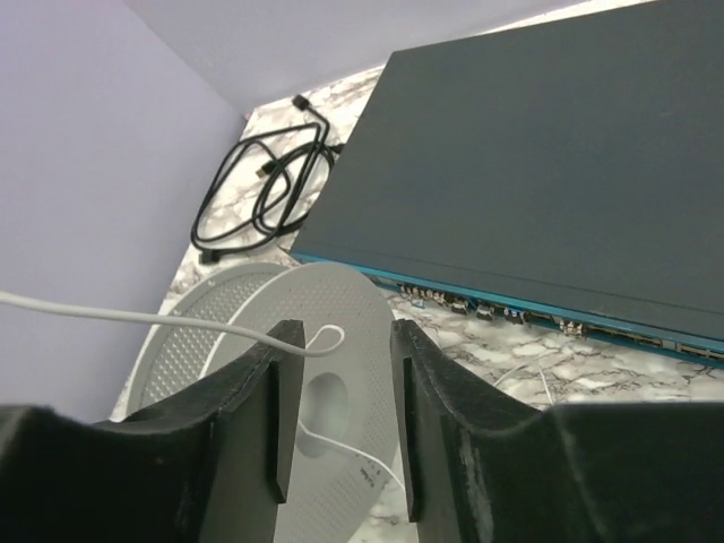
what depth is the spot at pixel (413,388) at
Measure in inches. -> 3.9 inches.
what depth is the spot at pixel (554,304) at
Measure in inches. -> 11.8 inches.
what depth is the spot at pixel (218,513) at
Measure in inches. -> 2.7 inches.
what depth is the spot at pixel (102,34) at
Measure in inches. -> 25.0 inches.
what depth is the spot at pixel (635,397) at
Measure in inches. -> 11.3 inches.
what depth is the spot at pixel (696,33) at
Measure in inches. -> 13.2 inches.
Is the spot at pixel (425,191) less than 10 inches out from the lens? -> Nope.
